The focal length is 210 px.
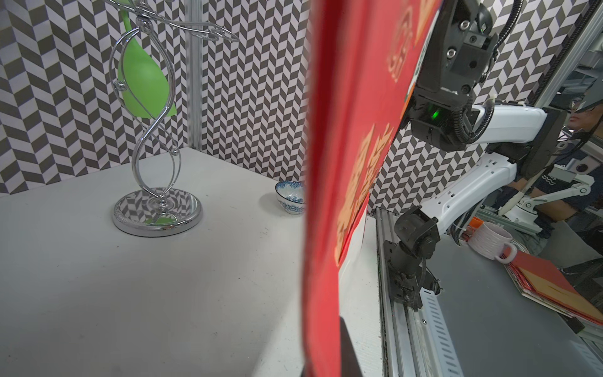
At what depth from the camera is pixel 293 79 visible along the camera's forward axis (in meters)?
0.668

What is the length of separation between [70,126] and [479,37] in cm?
71.5

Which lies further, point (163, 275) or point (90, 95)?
point (90, 95)

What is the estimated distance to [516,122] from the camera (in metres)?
0.356

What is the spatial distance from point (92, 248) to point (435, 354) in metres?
0.592

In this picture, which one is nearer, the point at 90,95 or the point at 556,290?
the point at 90,95

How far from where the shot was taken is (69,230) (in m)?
0.354

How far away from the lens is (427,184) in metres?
0.724

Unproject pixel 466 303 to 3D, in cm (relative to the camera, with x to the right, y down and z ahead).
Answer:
(33.7, 21.6, 49.1)

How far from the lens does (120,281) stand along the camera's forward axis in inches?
12.22

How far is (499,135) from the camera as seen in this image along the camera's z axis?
1.174ft

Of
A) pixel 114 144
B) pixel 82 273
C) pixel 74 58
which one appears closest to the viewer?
pixel 82 273

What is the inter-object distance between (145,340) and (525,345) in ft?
2.211

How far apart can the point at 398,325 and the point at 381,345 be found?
0.192ft

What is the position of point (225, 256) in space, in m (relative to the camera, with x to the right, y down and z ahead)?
(-0.180, 0.096, 0.402)

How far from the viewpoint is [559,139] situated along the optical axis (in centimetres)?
44.8

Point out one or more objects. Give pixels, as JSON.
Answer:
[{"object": "bag", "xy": [339, 163]}, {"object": "small bowl", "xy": [289, 197]}]

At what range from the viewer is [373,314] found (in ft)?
1.313
